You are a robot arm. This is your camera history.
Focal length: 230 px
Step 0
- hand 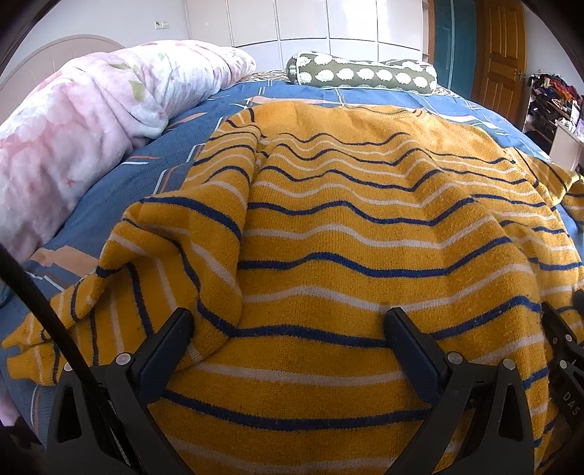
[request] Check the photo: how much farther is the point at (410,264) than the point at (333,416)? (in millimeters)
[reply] about 50 millimeters
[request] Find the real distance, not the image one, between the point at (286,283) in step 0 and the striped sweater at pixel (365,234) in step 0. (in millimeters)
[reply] about 58 millimeters
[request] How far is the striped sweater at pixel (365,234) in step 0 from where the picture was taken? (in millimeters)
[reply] about 131 millimeters
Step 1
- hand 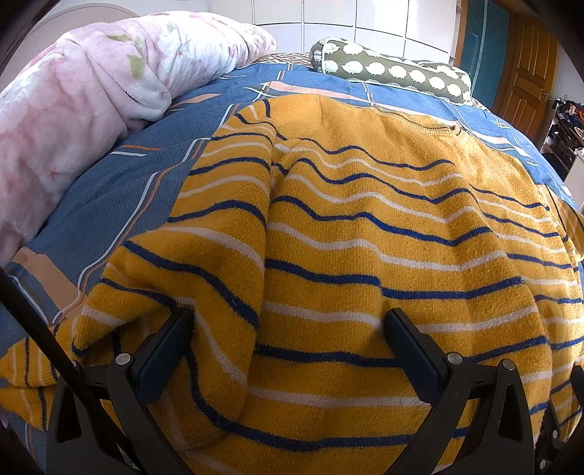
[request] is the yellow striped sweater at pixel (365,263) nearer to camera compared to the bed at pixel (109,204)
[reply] yep
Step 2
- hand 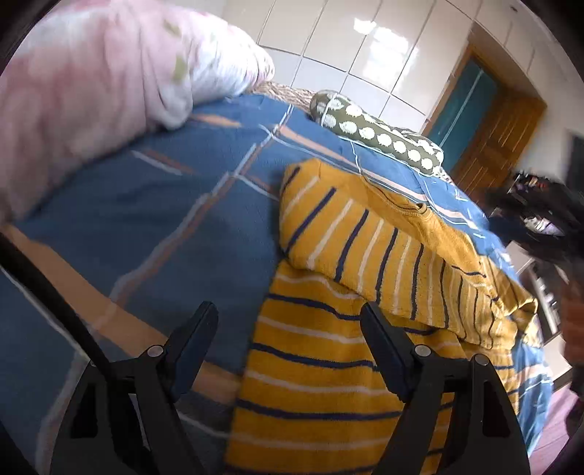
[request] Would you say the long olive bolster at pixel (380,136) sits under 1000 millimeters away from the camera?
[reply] yep
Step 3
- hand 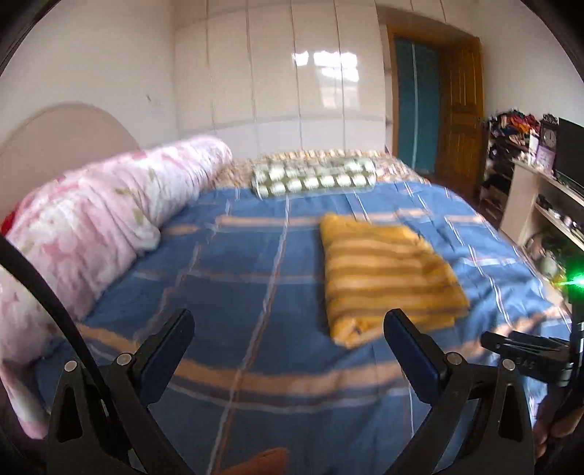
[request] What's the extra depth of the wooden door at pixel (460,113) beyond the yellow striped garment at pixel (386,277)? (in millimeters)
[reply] about 1545 millimeters
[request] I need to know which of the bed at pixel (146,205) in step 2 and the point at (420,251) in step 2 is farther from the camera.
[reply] the point at (420,251) in step 2
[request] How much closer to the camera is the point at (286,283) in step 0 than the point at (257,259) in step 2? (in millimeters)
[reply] 70 millimeters
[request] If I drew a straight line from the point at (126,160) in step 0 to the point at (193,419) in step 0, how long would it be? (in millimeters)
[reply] about 333 millimeters
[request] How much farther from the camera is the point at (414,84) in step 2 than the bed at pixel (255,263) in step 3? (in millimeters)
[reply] 995 millimeters
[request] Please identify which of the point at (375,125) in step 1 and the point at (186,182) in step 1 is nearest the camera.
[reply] the point at (186,182) in step 1
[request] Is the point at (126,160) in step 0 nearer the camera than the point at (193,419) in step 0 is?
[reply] nope
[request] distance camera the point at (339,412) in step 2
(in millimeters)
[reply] about 112 millimeters
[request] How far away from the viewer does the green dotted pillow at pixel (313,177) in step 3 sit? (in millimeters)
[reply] about 685 millimeters
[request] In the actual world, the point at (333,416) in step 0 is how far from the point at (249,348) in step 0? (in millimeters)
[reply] about 48 millimeters
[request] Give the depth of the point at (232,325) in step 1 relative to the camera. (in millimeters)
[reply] about 82 millimeters
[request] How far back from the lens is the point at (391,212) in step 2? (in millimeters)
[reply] about 307 millimeters
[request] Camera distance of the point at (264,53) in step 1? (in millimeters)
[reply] about 698 millimeters
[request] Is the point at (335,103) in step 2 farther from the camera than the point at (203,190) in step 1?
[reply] yep
